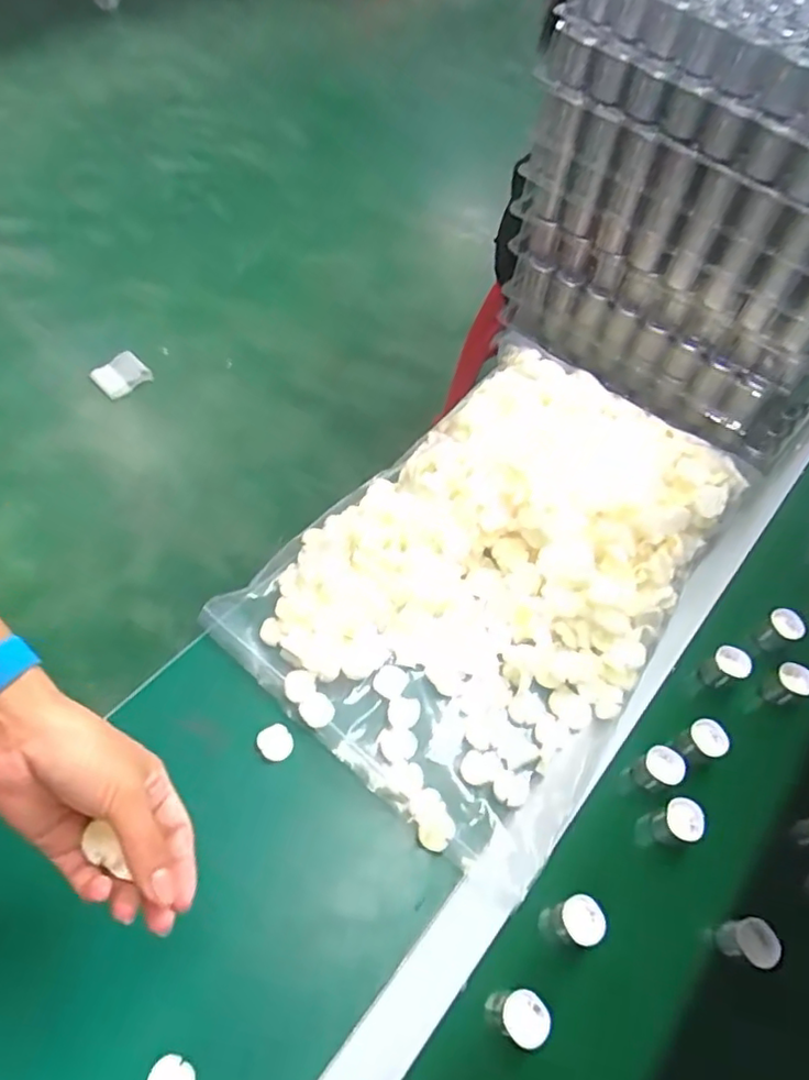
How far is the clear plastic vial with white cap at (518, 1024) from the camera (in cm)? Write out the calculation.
Edges: (491, 995), (545, 1044)
Actual size: about 5.2 cm
Apparent size = sqrt((545 - 491)^2 + (1044 - 995)^2) = 73 px
Focal length: about 670 px
Distance = focal length * actual size / apparent size = 670 * 5.2 / 73 = 47.7 cm
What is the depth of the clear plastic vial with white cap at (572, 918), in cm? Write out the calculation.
Edges: (538, 921), (607, 921)
Actual size: about 5.2 cm
Apparent size = 607 - 538 = 69 px
Distance = focal length * actual size / apparent size = 670 * 5.2 / 69 = 50.5 cm
